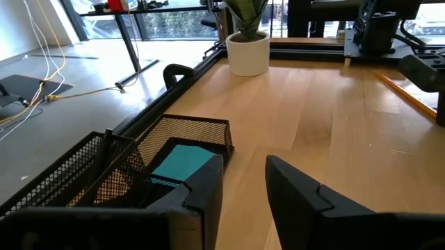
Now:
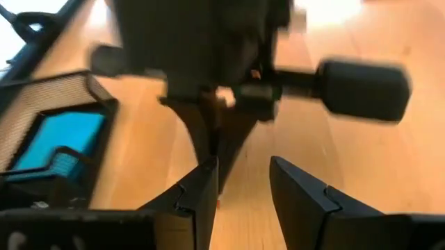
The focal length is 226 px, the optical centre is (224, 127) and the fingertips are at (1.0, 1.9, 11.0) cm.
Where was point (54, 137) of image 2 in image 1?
[179, 160]
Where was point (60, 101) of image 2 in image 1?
[191, 135]
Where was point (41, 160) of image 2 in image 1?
[167, 173]
